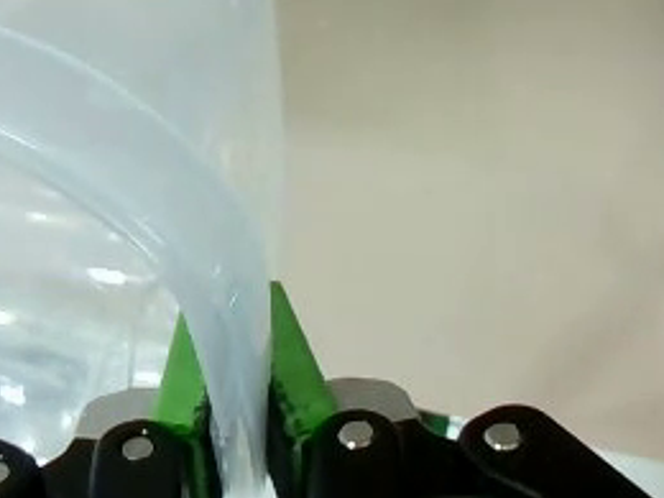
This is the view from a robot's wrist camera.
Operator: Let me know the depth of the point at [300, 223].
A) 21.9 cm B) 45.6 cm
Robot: B
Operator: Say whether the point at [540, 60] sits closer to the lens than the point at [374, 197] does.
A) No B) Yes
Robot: B
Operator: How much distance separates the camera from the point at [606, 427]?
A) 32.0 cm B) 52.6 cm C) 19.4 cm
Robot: B
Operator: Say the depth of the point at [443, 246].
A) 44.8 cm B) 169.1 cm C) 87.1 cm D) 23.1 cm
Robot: A
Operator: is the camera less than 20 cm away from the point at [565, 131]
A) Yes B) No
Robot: B
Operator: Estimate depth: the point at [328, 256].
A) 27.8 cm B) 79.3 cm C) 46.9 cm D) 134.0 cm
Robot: C
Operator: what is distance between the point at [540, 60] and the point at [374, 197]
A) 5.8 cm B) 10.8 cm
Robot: B
